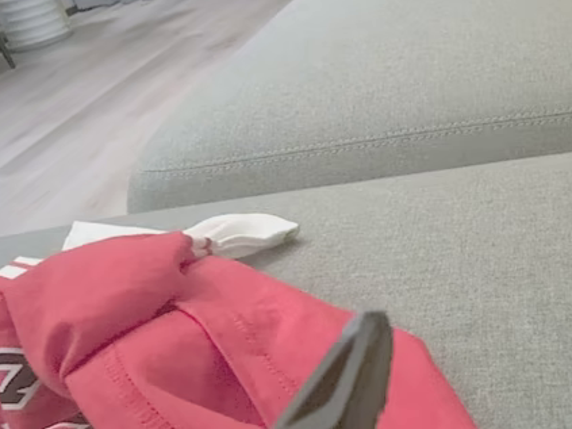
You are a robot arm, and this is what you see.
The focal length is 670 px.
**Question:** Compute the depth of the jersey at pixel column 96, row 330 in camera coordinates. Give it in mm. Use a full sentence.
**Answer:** In this image, the depth of the jersey at pixel column 96, row 330 is roughly 242 mm.

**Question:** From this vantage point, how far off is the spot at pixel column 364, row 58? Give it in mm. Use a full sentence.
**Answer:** Seen from the camera, the spot at pixel column 364, row 58 lies at a depth of 689 mm.

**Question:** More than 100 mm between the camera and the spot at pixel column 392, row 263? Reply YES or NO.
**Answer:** YES

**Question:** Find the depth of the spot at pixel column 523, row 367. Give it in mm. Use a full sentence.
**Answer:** Relative to the camera, the spot at pixel column 523, row 367 sits at a depth of 221 mm.

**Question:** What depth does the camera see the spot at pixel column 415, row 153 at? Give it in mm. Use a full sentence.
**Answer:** Seen from the camera, the spot at pixel column 415, row 153 lies at a depth of 580 mm.

